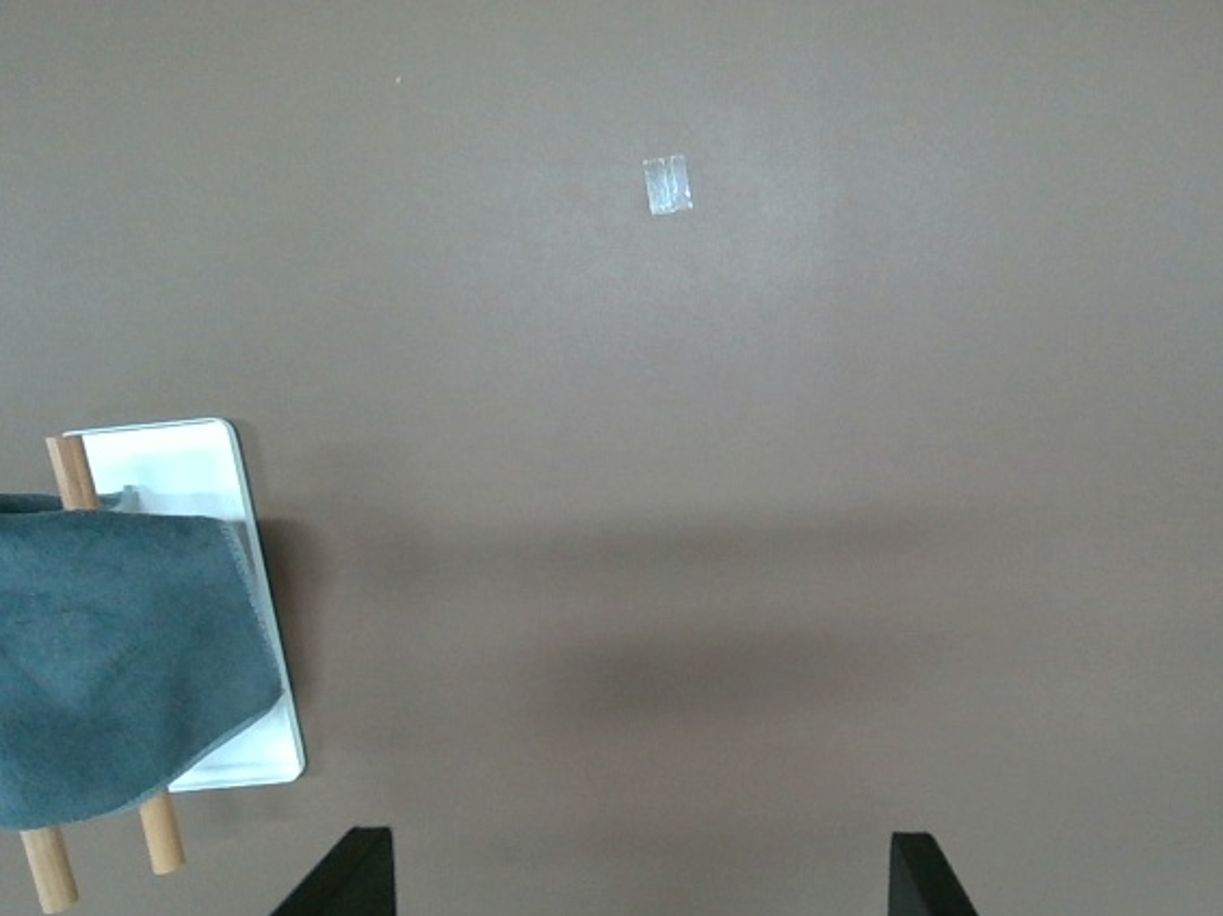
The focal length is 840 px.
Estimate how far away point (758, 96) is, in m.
0.469
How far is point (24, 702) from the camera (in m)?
0.413
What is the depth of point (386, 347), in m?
0.501
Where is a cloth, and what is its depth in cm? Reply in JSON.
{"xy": [137, 650], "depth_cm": 43.2}
